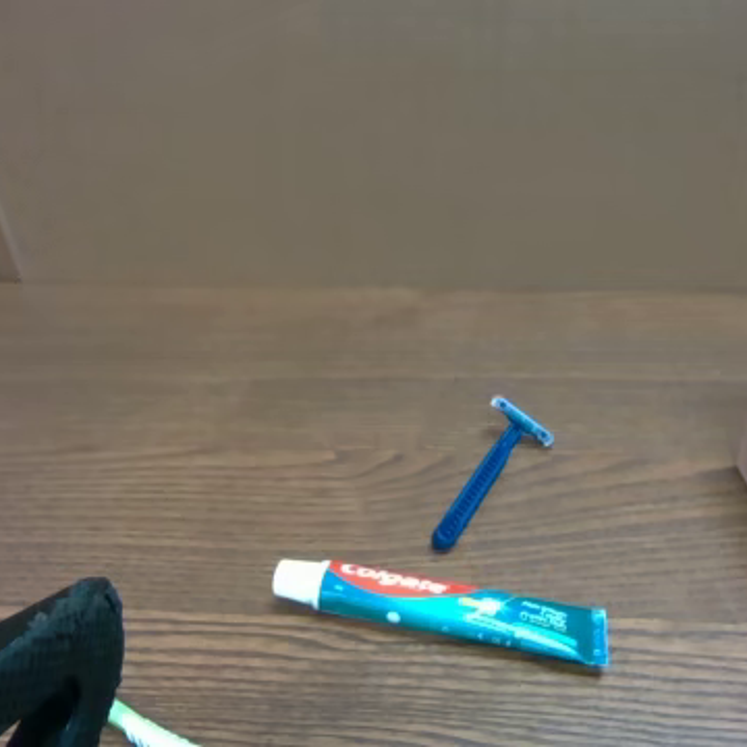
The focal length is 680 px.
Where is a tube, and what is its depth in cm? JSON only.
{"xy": [351, 590], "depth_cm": 28.6}
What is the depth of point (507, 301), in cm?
59.0
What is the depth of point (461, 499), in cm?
35.0
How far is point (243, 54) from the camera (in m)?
0.52
